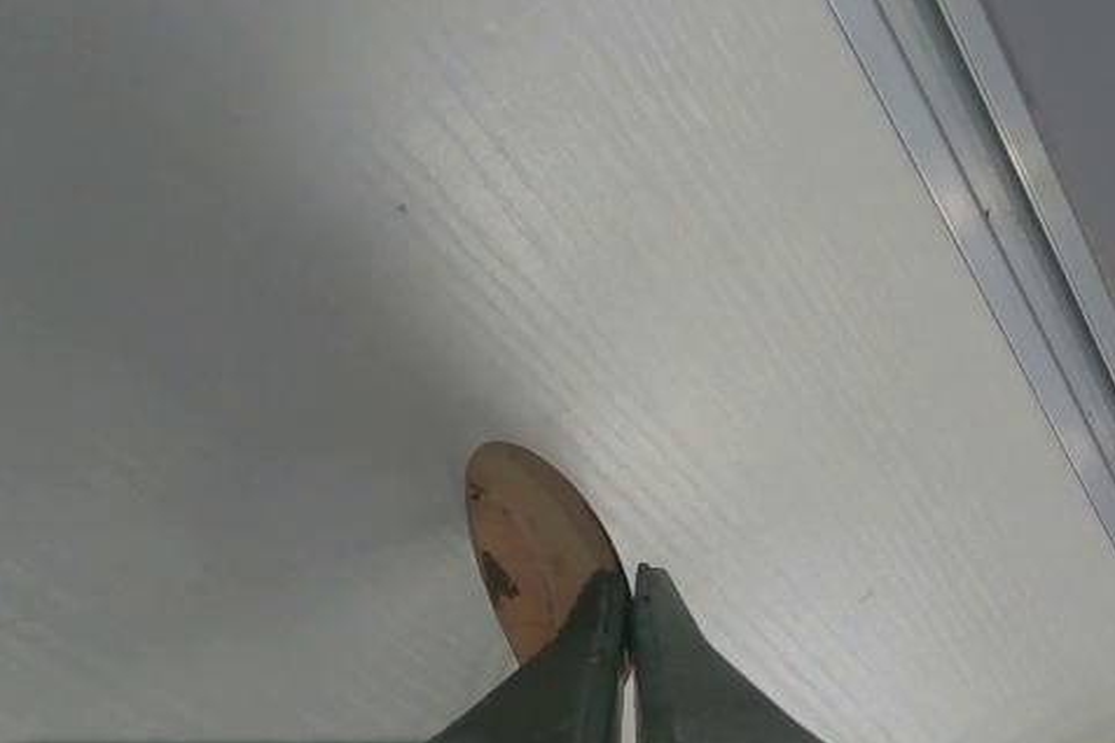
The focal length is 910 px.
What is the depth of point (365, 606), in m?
0.16
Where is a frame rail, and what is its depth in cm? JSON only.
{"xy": [1008, 209], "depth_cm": 20.9}
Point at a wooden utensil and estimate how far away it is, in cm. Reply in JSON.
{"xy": [529, 536], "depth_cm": 15.4}
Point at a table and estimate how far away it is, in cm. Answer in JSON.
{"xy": [237, 255], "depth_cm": 13.7}
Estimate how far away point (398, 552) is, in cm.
16.2
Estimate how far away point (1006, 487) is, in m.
0.20
